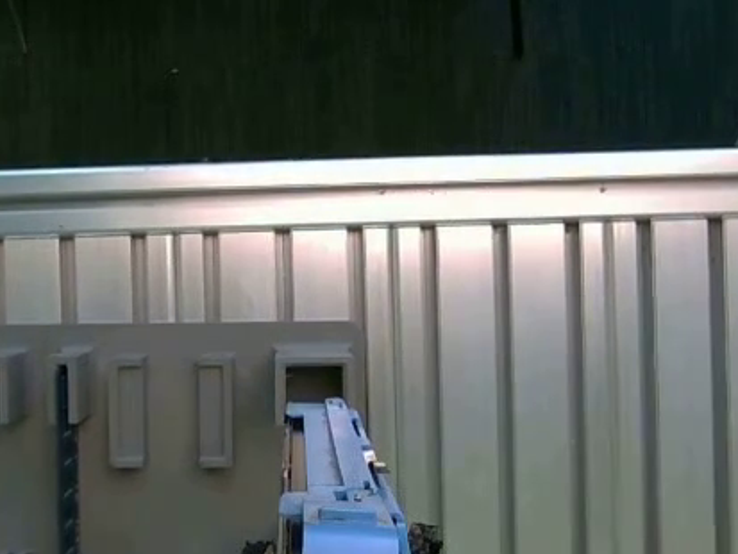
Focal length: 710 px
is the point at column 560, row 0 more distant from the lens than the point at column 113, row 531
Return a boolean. True
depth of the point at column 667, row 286 About 0.41 m
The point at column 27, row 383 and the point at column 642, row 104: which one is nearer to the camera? The point at column 27, row 383
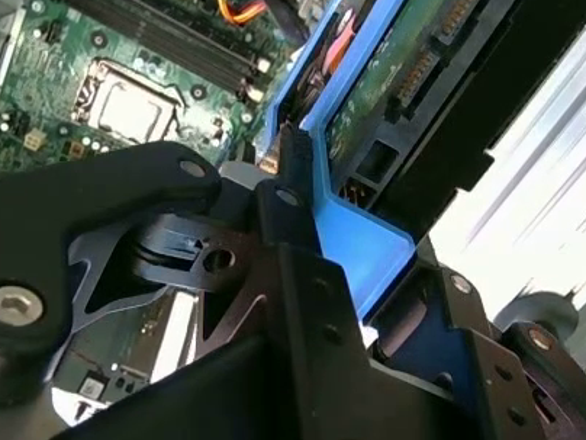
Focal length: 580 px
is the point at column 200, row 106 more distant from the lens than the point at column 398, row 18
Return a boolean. True
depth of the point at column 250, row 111 About 0.42 m
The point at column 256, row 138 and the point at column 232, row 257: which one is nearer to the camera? The point at column 232, row 257
